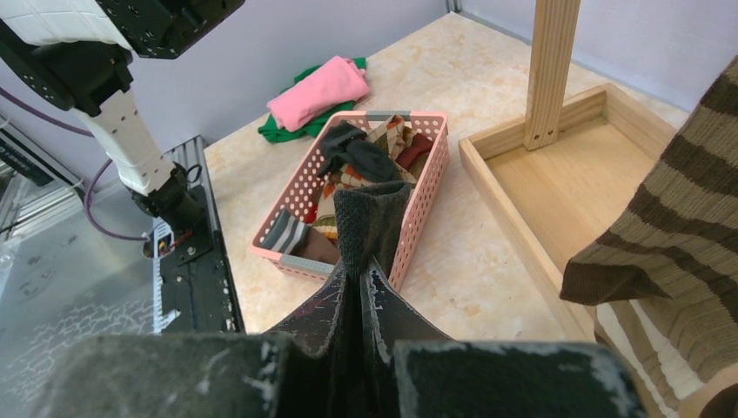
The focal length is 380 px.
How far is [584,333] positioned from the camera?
0.356 m

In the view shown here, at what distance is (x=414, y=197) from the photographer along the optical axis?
48.1cm

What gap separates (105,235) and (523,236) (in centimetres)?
80.0

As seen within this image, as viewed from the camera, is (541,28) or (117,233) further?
(117,233)

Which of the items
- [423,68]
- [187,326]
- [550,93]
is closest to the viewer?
[550,93]

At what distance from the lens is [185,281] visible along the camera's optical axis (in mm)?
621

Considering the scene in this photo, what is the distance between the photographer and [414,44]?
35.16 inches

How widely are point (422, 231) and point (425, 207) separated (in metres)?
0.034

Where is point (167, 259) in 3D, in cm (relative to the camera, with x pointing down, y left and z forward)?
(8.6, 36.0, 66.7)

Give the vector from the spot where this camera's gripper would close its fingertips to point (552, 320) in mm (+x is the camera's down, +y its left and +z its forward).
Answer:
(101, -208, 269)

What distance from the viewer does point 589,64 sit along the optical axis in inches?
26.76

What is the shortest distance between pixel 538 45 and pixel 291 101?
474 mm

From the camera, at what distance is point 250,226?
0.667 meters

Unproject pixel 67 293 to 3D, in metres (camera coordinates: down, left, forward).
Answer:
(0.152, 0.564, 0.694)

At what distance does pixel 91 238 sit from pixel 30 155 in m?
0.222

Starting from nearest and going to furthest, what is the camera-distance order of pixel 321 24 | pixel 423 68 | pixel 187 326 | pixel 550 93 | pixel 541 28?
pixel 541 28, pixel 550 93, pixel 187 326, pixel 423 68, pixel 321 24

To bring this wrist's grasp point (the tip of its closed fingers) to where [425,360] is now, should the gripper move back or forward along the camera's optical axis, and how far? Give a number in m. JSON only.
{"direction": "back", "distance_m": 0.117}

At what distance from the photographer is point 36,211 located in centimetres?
93.2

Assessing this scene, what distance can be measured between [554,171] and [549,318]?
22.0 cm

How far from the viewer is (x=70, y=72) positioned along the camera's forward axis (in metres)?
0.376

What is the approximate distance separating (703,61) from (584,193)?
25.0 cm

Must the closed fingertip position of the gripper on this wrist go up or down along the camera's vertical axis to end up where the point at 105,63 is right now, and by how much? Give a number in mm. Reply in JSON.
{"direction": "up", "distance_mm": 180}

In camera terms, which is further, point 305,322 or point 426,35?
point 426,35

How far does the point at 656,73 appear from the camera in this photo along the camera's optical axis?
1.900 feet

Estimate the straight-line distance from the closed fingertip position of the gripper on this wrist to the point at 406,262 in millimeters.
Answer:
363

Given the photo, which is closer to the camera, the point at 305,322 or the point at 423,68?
the point at 305,322

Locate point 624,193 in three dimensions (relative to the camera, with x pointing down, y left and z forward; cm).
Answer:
(-2.3, -33.0, 48.2)
